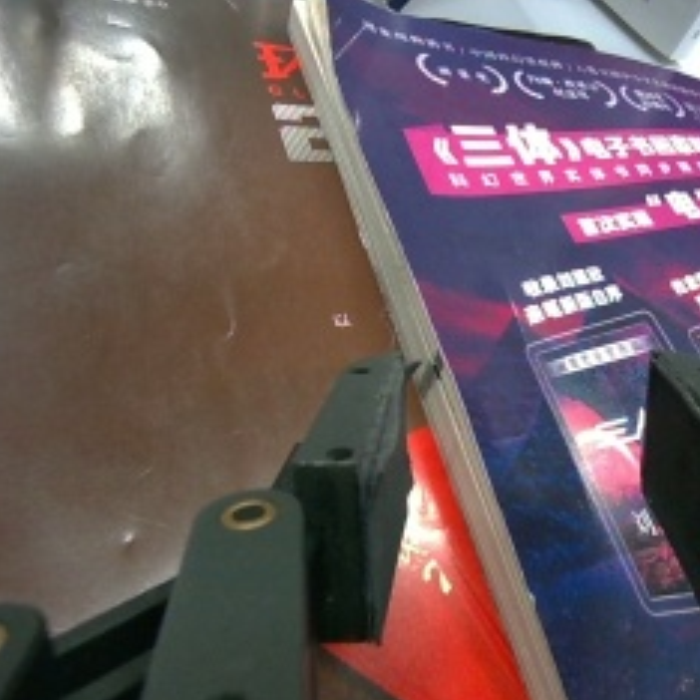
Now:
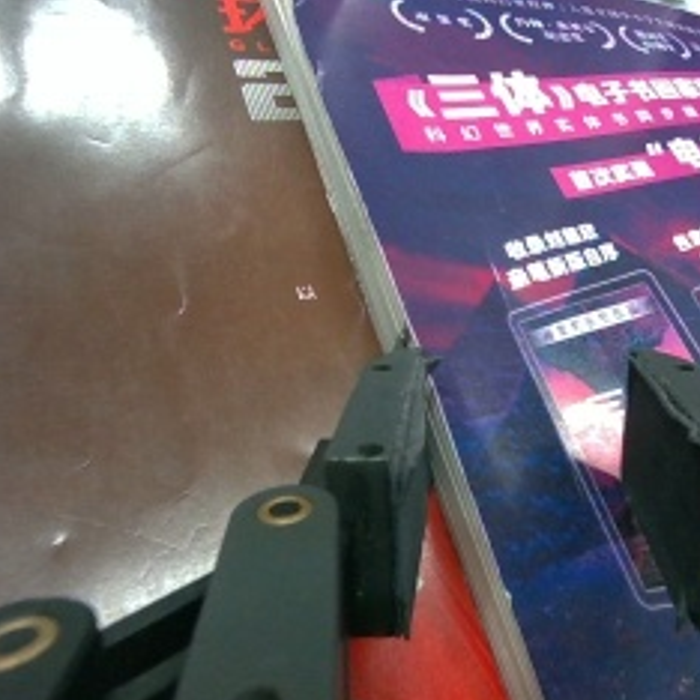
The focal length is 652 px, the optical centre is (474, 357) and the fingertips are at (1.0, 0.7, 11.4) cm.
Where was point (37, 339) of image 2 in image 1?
[103, 355]
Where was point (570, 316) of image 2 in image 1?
[581, 350]
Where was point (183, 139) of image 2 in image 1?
[229, 175]
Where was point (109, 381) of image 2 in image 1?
[167, 396]
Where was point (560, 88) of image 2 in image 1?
[569, 141]
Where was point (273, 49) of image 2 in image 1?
[308, 95]
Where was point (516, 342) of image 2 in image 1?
[533, 372]
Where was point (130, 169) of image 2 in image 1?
[181, 202]
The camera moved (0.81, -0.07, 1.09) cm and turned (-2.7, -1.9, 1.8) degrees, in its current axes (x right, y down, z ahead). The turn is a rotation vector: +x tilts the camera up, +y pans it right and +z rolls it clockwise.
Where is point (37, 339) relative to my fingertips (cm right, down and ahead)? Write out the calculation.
In image 1: (103, 355)
Lens distortion: small
Without the rotation = (103, 355) rotated by (2.7, 1.9, -1.8) degrees = (130, 336)
Disparity in x = 130 - 37 = 93 px
Pixels from centre = 130 - 474 = -344 px
Depth = (focal length · move right - pixels from centre · move ahead) / disparity = (652 · 0.81 - (-344) · 1.09) / 93 = (528.12 - (-374.96)) / 93 = 903.08 / 93 = 9.7 cm
Right of the camera = (x - centre x) · depth / focal length = (37 - 474) · 9.7 / 652 = -6.5 cm
Down from the camera = (y - centre y) · depth / focal length = (339 - 357) · 9.7 / 652 = -0.3 cm
From the fingertips = (right, down, depth) - fingertips = (-6.5, -0.3, 9.7) - (1.0, 0.7, 11.4) = (-7.5, -1.0, -1.7) cm
Between the fingers? no
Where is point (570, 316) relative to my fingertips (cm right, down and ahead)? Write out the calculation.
In image 1: (581, 350)
Lens distortion: small
Without the rotation = (581, 350) rotated by (2.7, 1.9, -1.8) degrees = (603, 315)
Disparity in x = 603 - 570 = 33 px
Pixels from centre = 603 - 474 = 129 px
Depth = (focal length · move right - pixels from centre · move ahead) / disparity = (652 · 0.81 - 129 · 1.09) / 33 = (528.12 - 140.61) / 33 = 387.51 / 33 = 11.7 cm
Right of the camera = (x - centre x) · depth / focal length = (570 - 474) · 11.7 / 652 = 1.7 cm
Down from the camera = (y - centre y) · depth / focal length = (316 - 357) · 11.7 / 652 = -0.7 cm
From the fingertips = (right, down, depth) - fingertips = (1.7, -0.7, 11.7) - (1.0, 0.7, 11.4) = (0.7, -1.4, 0.3) cm
Between the fingers? maybe
